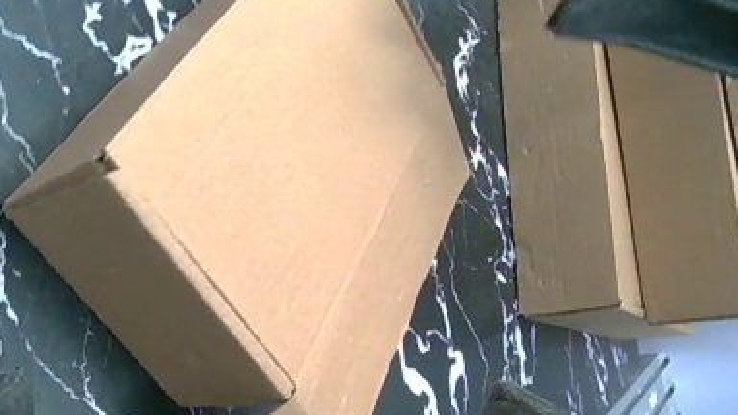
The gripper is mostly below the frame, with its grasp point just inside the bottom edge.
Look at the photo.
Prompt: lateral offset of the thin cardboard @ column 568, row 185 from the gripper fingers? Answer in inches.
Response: 7.7 inches to the right

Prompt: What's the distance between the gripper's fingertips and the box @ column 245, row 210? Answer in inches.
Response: approx. 3.5 inches

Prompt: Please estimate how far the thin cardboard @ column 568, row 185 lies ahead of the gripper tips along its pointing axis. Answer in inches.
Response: approx. 11.3 inches

